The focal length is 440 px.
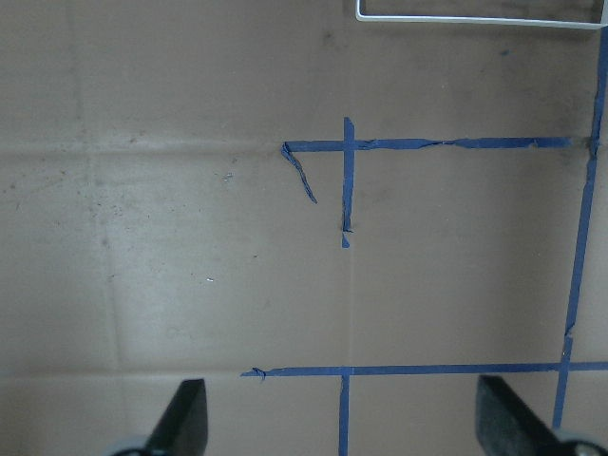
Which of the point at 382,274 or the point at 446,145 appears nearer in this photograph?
the point at 446,145

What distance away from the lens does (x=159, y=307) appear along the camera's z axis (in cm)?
46.2

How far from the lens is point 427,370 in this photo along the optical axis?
0.481 metres

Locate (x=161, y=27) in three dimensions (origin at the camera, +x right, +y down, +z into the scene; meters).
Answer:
(-0.132, -0.183, 0.402)

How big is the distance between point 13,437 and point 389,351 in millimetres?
435

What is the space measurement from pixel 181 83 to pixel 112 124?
78mm

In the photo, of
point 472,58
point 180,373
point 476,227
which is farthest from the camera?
point 180,373

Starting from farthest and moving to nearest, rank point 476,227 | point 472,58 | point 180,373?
point 180,373
point 476,227
point 472,58

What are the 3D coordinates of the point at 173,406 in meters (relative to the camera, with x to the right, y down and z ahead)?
(-0.038, 0.051, 0.126)

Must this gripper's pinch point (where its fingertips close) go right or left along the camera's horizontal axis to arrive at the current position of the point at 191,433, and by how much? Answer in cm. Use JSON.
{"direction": "left", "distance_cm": 4.5}

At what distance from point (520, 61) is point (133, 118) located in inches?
14.47

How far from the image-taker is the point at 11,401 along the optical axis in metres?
0.486

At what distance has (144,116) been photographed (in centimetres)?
41.9

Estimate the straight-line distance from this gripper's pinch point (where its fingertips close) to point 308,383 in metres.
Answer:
0.342

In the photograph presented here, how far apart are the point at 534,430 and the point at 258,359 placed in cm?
39.2

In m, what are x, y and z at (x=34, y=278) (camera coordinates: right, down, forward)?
(-0.280, 0.052, 0.454)

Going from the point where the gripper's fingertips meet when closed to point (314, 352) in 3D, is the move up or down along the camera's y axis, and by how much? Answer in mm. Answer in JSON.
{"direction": "down", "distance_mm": 77}

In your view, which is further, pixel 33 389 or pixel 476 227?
pixel 33 389

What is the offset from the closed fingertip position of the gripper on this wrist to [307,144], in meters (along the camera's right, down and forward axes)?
(-0.010, -0.138, 0.267)

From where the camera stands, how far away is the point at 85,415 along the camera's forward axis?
0.490m

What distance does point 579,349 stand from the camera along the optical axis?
47.8cm

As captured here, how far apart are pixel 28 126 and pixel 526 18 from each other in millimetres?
477

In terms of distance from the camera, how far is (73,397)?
48.5 cm

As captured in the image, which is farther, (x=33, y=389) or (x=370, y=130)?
(x=33, y=389)

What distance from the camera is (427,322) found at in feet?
1.540

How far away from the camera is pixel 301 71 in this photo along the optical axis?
1.352ft

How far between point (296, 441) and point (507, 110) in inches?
16.33
